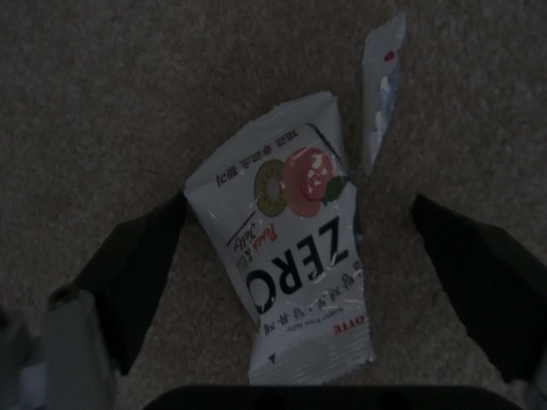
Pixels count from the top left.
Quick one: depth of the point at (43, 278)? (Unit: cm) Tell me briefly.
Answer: 12.8 cm.
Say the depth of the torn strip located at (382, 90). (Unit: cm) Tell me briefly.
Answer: Roughly 10.7 cm.
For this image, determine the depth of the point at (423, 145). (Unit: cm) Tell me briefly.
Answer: 11.9 cm, roughly.
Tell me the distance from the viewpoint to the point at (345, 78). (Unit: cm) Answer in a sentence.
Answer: The depth is 12.0 cm.
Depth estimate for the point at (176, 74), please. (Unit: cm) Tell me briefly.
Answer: Somewhere near 12.4 cm.
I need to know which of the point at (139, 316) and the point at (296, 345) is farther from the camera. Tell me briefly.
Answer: the point at (296, 345)
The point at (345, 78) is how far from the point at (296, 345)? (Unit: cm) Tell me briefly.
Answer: Roughly 8.7 cm.
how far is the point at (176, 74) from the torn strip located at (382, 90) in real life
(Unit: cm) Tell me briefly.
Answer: Around 8.9 cm, point to point.
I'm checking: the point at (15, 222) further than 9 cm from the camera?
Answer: yep
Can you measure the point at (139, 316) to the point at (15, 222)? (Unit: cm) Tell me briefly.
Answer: Best guess: 9.3 cm.
